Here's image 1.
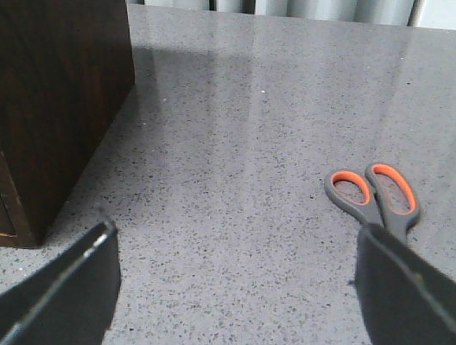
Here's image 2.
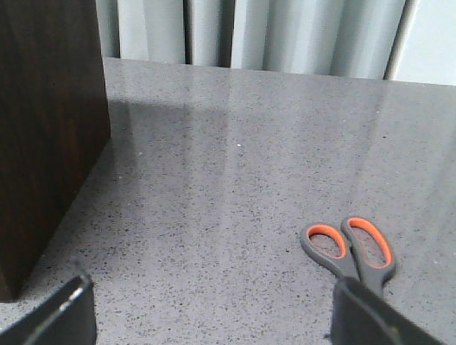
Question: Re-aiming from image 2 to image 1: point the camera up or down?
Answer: down

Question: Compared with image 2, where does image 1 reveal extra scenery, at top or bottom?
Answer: bottom

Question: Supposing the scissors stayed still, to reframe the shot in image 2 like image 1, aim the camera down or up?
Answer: down

